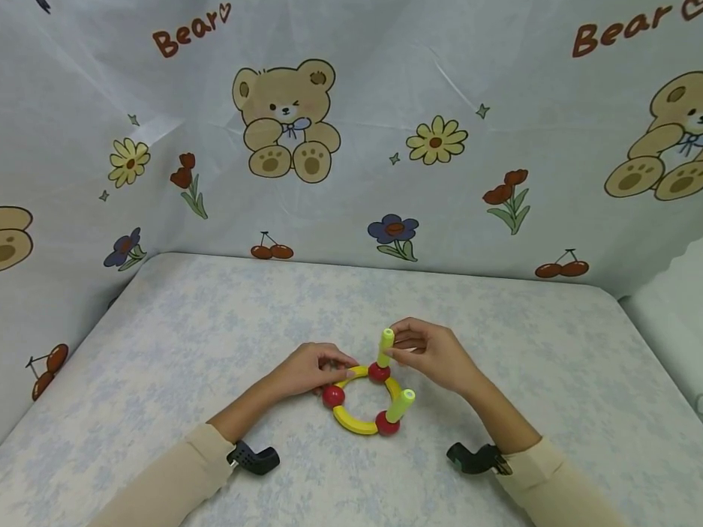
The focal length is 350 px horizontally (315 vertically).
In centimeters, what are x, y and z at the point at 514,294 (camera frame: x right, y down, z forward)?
(33.1, 7.0, 74.8)

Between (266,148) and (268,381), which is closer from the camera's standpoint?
(268,381)

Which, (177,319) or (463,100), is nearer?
(463,100)

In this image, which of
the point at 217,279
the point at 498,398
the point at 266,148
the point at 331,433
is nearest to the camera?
the point at 498,398

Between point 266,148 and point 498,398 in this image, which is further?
point 266,148

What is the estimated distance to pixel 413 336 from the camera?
523 mm

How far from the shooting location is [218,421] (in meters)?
0.451

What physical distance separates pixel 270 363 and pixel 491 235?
1.644 feet

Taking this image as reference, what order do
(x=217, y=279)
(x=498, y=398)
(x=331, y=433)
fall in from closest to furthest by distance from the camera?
(x=498, y=398)
(x=331, y=433)
(x=217, y=279)

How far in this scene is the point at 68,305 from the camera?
546 mm

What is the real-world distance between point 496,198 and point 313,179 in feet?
1.094

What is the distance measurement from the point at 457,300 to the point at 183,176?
2.023 feet

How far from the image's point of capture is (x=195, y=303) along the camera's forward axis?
680mm

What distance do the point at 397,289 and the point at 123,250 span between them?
1.789 feet

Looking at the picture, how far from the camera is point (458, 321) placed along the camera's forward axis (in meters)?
0.682

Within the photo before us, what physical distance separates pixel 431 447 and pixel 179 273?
60.2cm

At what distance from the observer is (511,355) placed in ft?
2.069

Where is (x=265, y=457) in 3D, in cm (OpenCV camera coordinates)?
(-11.2, 28.0, 45.0)

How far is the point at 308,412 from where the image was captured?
1.723 feet

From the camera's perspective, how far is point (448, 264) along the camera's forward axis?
2.577ft

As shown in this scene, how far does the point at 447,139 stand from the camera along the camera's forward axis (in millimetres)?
556

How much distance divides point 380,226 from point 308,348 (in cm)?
30.6

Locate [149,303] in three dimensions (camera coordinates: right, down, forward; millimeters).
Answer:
(-401, 88, 669)
